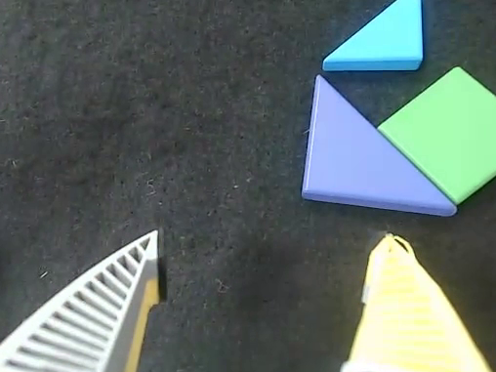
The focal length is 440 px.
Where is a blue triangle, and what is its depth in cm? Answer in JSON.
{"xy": [386, 35], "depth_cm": 16.2}
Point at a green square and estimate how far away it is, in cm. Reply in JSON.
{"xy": [449, 133], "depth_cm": 14.4}
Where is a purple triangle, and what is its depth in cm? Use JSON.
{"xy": [351, 167], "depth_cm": 14.7}
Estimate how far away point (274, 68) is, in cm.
17.8
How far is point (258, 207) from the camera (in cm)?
15.9
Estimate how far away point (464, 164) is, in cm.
14.0
